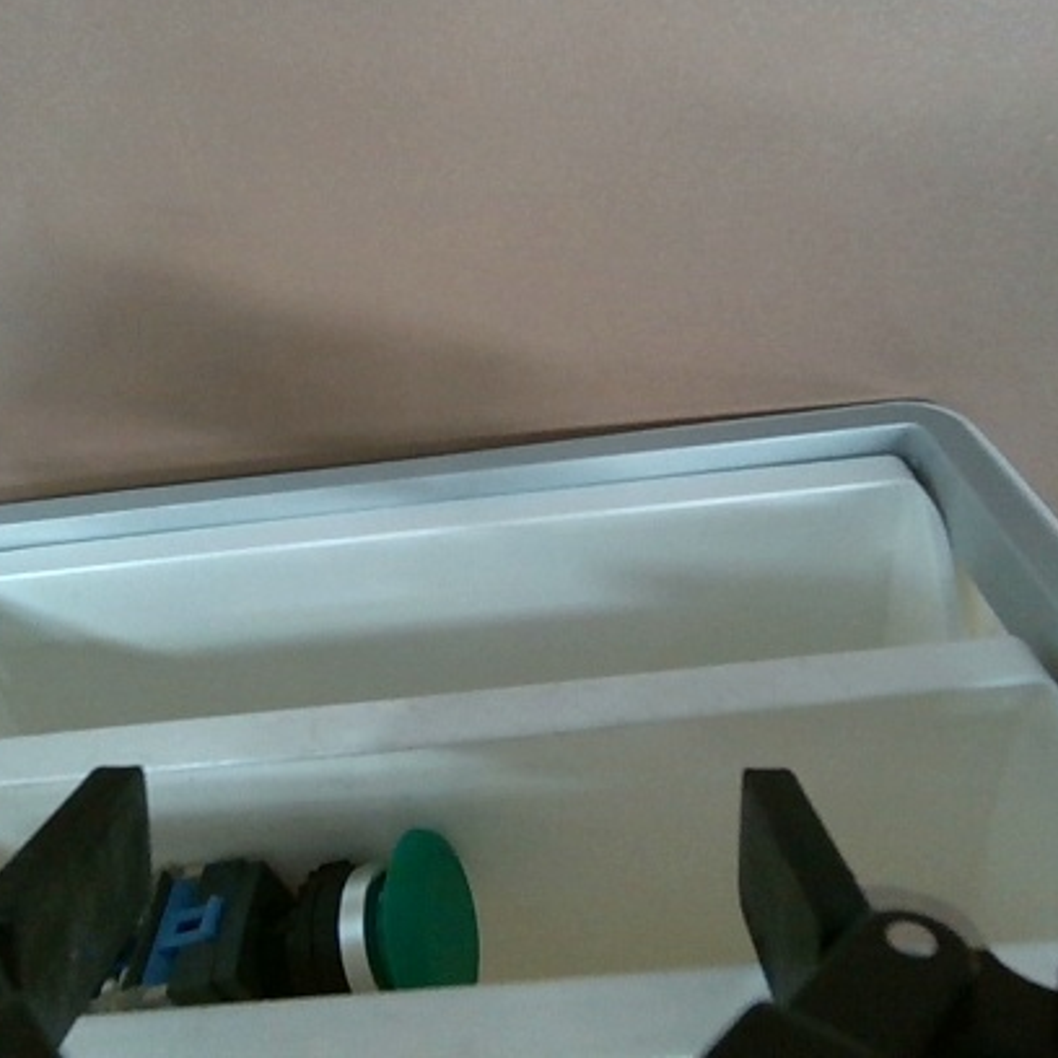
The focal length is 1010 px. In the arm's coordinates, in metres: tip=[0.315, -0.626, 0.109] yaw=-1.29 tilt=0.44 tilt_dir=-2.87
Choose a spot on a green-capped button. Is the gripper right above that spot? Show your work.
Green-capped button: pixel (330, 921)
Where the gripper would land: (445, 826)
Offset right in the image ≈ -0.025 m
Offset up in the image ≈ -0.044 m
Image right, in the arm's axes = (cos(yaw), sin(yaw)) = (cos(-1.29), sin(-1.29)) = (0.277, -0.961)
Image up, in the arm's axes = (-sin(yaw), cos(yaw)) = (0.961, 0.277)
Move = offset right × image right + offset up × image up = -0.025 × (0.277, -0.961) + (-0.044) × (0.961, 0.277) = (-0.049, 0.012) m
New position = tip + move = (0.315, -0.626) + (-0.049, 0.012) = (0.266, -0.614) m
Distance to move = √((-0.049)² + 0.012²) = 0.050 m
Lined up (within 0.02 m)? 0.050 ≥ 0.02, so no
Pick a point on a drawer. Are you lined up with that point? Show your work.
Drawer: pixel (449, 608)
Where the gripper would land: (445, 826)
Offset right in the image ≈ -0.005 m
Offset up in the image ≈ -0.033 m (as if seen from straight overhead; perspective puts the point's pixel above the landing spot)
Image right, in the arm's axes = (cos(yaw), sin(yaw)) = (cos(-1.29), sin(-1.29)) = (0.277, -0.961)
Image up, in the arm's axes = (-sin(yaw), cos(yaw)) = (0.961, 0.277)
Move = offset right × image right + offset up × image up = -0.005 × (0.277, -0.961) + (-0.033) × (0.961, 0.277) = (-0.033, -0.004) m
New position = tip + move = (0.315, -0.626) + (-0.033, -0.004) = (0.282, -0.630) m
Distance to move = √((-0.033)² + (-0.004)²) = 0.033 m
Lined up (within 0.02 m)? 0.033 ≥ 0.02, so no
